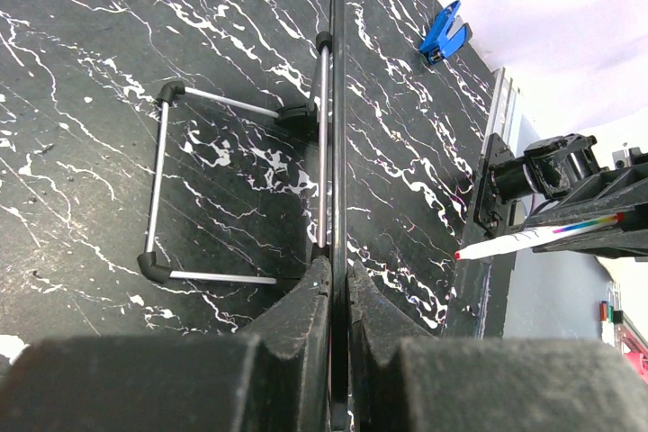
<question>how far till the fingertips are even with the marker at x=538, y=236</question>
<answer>Approx. 5.8 cm</answer>
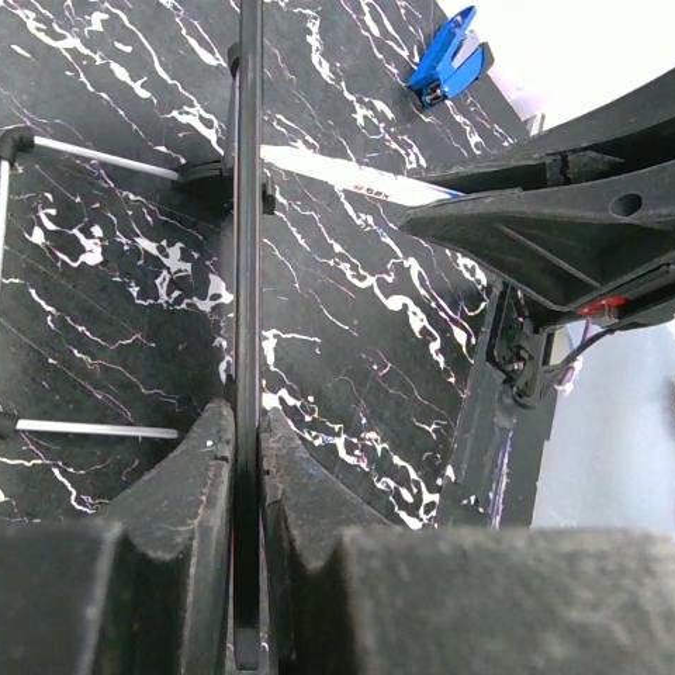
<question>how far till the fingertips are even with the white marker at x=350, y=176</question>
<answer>Approx. 11.6 cm</answer>
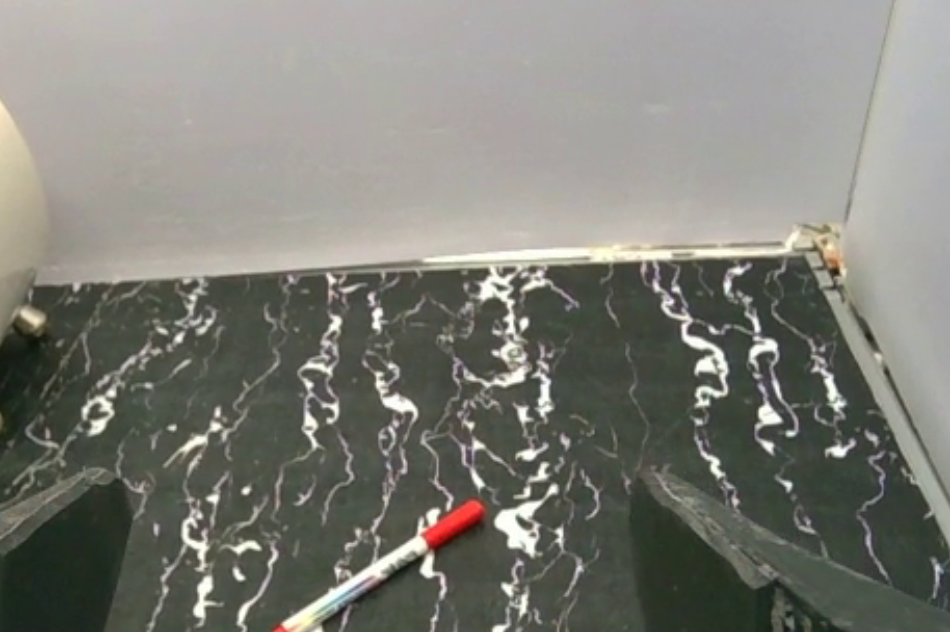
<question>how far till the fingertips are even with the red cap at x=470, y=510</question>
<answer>Approx. 20.2 cm</answer>
